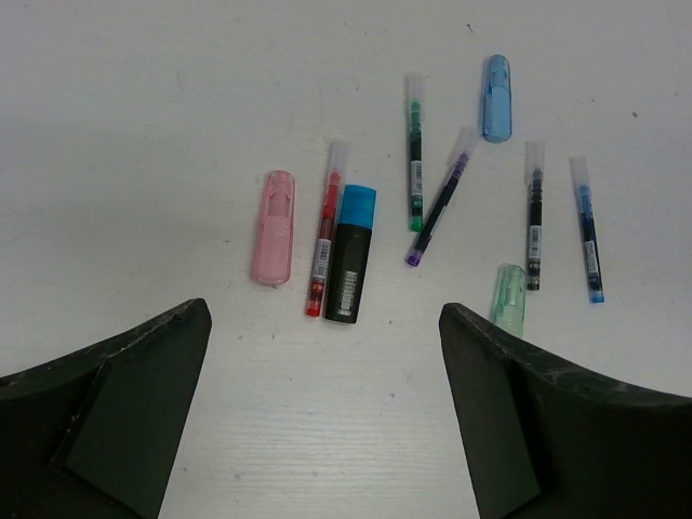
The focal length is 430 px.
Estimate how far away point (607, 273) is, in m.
0.401
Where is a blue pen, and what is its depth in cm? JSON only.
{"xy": [577, 162], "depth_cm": 41.2}
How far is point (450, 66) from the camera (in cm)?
38.7
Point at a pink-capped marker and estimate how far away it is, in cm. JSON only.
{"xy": [273, 248], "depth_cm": 30.2}
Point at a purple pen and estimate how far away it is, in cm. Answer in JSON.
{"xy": [469, 135], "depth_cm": 38.0}
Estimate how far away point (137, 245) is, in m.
0.290
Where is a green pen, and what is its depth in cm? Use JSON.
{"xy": [414, 80], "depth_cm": 37.3}
